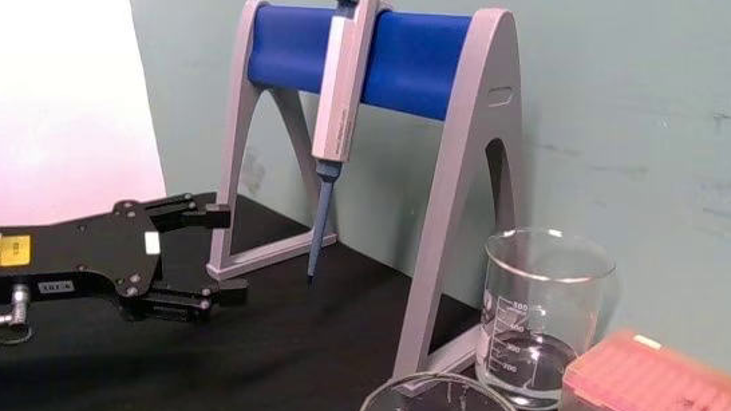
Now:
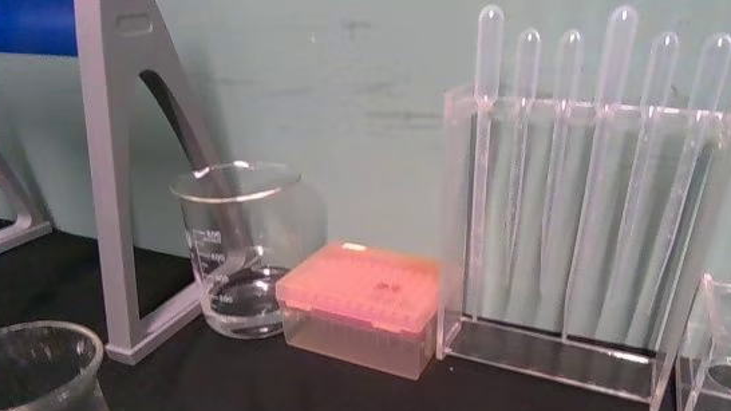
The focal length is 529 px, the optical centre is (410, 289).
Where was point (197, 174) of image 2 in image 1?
[503, 235]
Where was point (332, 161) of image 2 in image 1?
[644, 247]
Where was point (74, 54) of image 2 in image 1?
[438, 118]
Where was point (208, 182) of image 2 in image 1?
[511, 245]
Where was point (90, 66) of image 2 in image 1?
[453, 134]
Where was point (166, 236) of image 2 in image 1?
hidden
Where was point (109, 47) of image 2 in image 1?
[474, 118]
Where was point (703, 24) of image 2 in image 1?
out of view
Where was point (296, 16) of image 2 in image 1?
[652, 99]
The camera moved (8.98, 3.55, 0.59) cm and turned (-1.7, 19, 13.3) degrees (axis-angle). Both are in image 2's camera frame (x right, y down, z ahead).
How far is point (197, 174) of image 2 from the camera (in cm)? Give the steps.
Match in image 1: (503, 235)
Lens distortion: small
Without the rotation = (503, 235) rotated by (1.7, -19, -13.3) degrees = (311, 219)
Disparity in x = 311 − 197 = 114 px
Pixels from centre = 311 − 410 = -99 px
Depth = (focal length × move right − pixels from centre × move ahead) / disparity = (529 × 8.98 − (-99) × 0.59) / 114 = (4750.42 − (-58.41)) / 114 = 4808.83 / 114 = 42.2 cm
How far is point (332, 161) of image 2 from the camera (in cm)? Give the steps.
Match in image 1: (644, 247)
Lens distortion: small
Without the rotation = (644, 247) rotated by (1.7, -19, -13.3) degrees = (441, 206)
Disparity in x = 441 − 332 = 109 px
Pixels from centre = 441 − 410 = 31 px
Depth = (focal length × move right − pixels from centre × move ahead) / disparity = (529 × 8.98 − 31 × 0.59) / 109 = (4750.42 − 18.29) / 109 = 4732.13 / 109 = 43.4 cm
